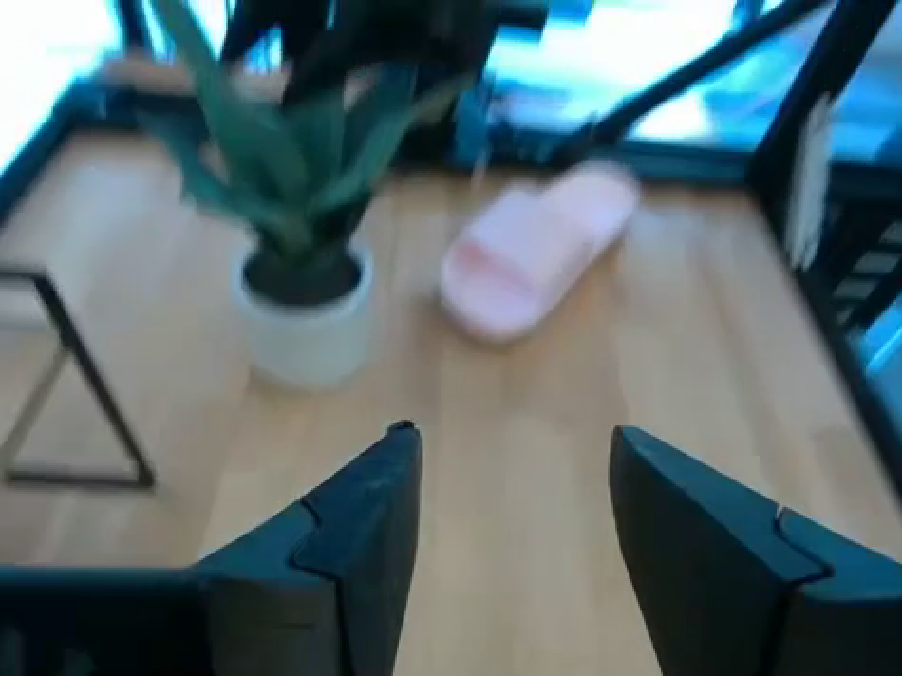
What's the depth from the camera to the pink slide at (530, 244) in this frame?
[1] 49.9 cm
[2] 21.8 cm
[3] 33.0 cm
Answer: [1] 49.9 cm
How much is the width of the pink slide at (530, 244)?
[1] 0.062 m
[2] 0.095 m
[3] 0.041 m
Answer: [2] 0.095 m
